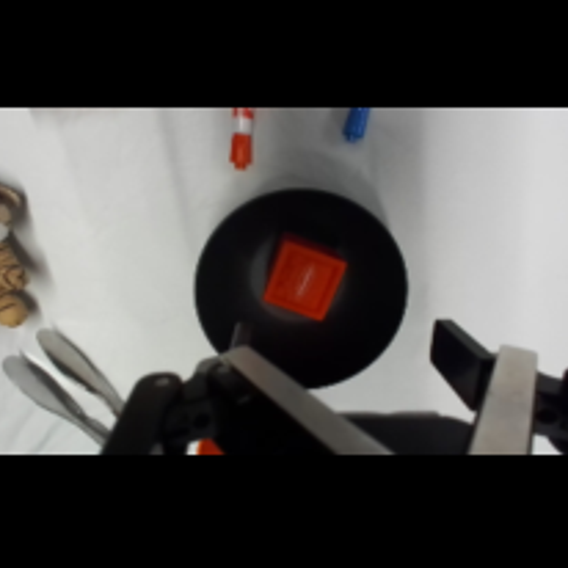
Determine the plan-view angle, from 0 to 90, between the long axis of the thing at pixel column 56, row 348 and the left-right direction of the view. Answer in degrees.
56
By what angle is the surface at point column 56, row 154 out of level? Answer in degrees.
0
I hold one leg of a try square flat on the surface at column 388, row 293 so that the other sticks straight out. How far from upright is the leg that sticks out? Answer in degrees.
64
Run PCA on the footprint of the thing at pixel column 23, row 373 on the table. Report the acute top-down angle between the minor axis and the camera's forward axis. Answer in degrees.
56
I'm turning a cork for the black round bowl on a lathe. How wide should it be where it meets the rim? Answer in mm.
168
